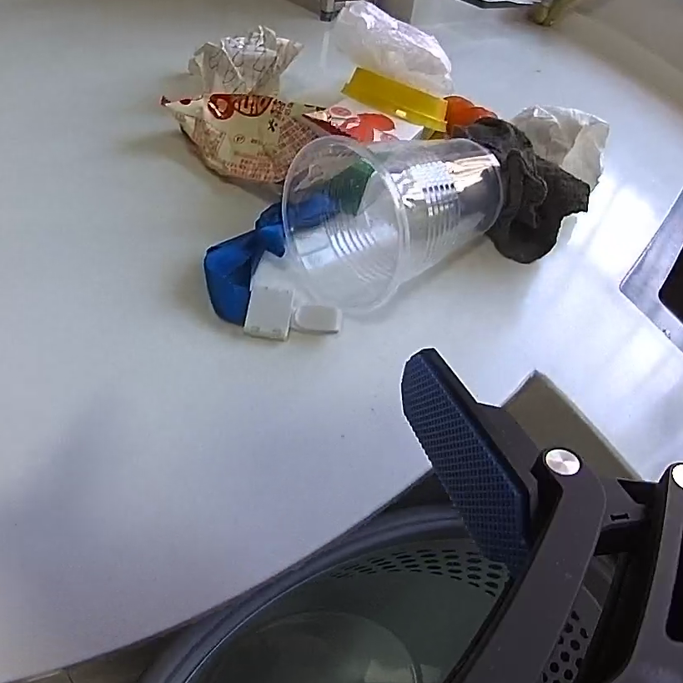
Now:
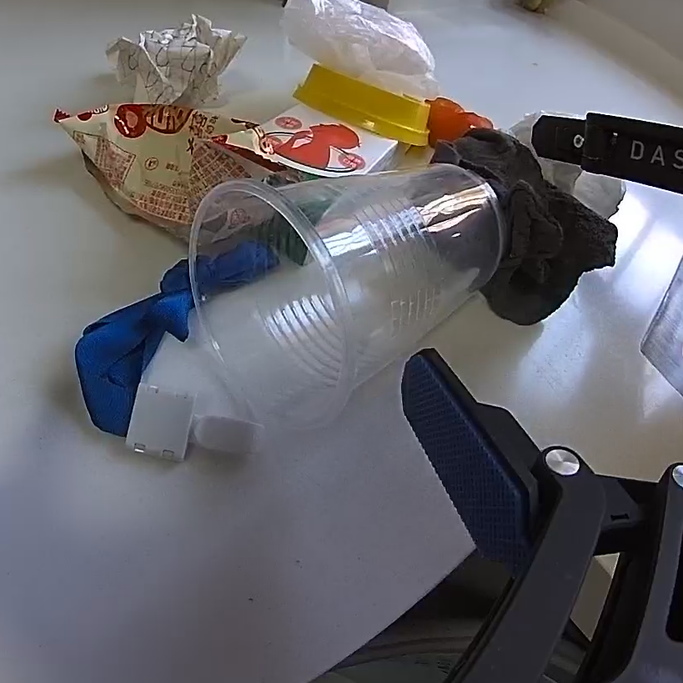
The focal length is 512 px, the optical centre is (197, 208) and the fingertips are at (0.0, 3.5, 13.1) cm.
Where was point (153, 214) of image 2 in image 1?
[241, 177]
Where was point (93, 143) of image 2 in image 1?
[192, 122]
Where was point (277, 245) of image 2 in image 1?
[339, 198]
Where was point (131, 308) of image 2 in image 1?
[237, 238]
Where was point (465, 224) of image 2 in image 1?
[475, 179]
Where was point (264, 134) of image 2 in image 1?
[329, 116]
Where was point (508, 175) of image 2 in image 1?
[506, 148]
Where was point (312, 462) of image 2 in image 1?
[373, 340]
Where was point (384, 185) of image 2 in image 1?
[420, 147]
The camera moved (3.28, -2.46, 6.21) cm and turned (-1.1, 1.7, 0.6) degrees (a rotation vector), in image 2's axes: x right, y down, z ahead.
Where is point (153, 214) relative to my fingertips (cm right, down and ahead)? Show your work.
Match in image 1: (241, 177)
Lens distortion: small
Without the rotation = (241, 177) rotated by (1.1, -1.7, -0.6) degrees = (225, 167)
Parallax in x = 225 - 153 = 72 px
Pixels from centre = 225 - 197 = 28 px
Depth = (focal length * move right - pixels from centre * move ahead) / parallax = (512 * 3.28 - 28 * 6.21) / 72 = (1679.36 - 173.88) / 72 = 1505.48 / 72 = 20.9 cm
Right of the camera = (x - centre x) * depth / focal length = (153 - 197) * 20.9 / 512 = -1.8 cm
Down from the camera = (y - centre y) * depth / focal length = (214 - 208) * 20.9 / 512 = 0.2 cm
From the fingertips = (right, down, depth) - fingertips = (-1.8, 0.2, 20.9) - (0.0, 3.5, 13.1) = (-1.8, -3.3, 7.8) cm
Is that point where the fingertips would close? no
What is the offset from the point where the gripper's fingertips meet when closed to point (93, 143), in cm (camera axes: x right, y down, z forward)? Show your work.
Match in image 1: (192, 122)
Lens distortion: small
Without the rotation = (192, 122) rotated by (1.1, -1.7, -0.6) degrees = (176, 112)
Parallax in x = 176 - 93 = 83 px
Pixels from centre = 176 - 197 = -21 px
Depth = (focal length * move right - pixels from centre * move ahead) / parallax = (512 * 3.28 - (-21) * 6.21) / 83 = (1679.36 - (-130.41)) / 83 = 1809.77 / 83 = 21.8 cm
Right of the camera = (x - centre x) * depth / focal length = (93 - 197) * 21.8 / 512 = -4.4 cm
Down from the camera = (y - centre y) * depth / focal length = (143 - 208) * 21.8 / 512 = -2.8 cm
From the fingertips = (right, down, depth) - fingertips = (-4.4, -2.8, 21.8) - (0.0, 3.5, 13.1) = (-4.4, -6.3, 8.7) cm
Is that point where the fingertips would close? no
